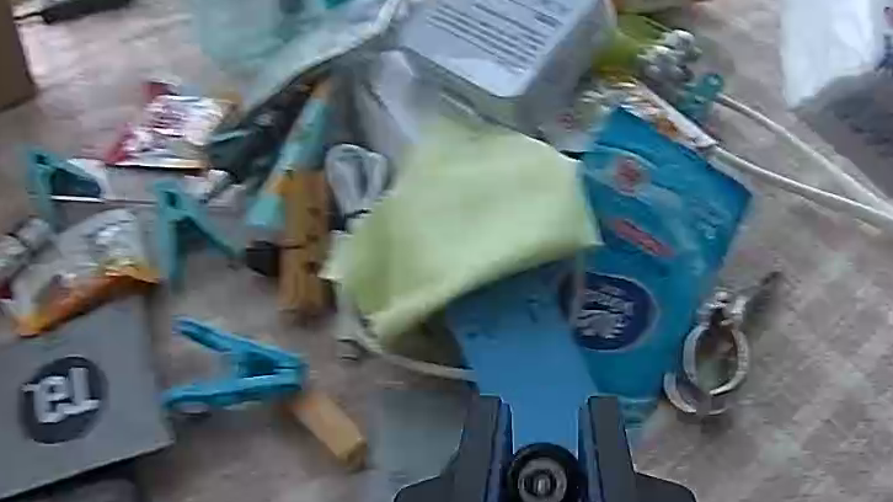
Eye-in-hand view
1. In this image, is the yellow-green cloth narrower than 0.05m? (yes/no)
No.
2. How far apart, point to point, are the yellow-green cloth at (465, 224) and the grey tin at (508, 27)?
Roughly 0.087m.
